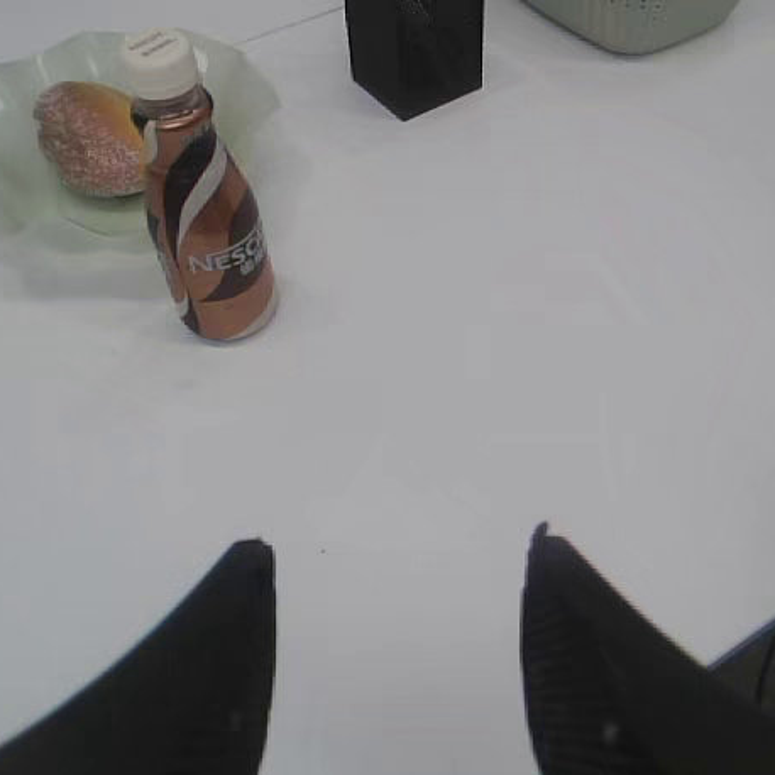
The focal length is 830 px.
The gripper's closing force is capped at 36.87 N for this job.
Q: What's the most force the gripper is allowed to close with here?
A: The gripper's closing force is capped at 36.87 N.
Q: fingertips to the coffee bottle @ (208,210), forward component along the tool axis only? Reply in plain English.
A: Roughly 31 cm.
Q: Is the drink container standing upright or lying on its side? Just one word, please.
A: Upright
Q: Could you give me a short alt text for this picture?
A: A dark two-fingered gripper faces a white table holding a bottled drink, a pale green dish with a peach-like item in it, and a black box-like object.
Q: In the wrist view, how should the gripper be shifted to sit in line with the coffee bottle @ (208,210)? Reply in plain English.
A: Move 9 cm to the left and 0 cm up.
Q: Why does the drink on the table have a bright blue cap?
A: The cap on that drink is actually white, not blue.
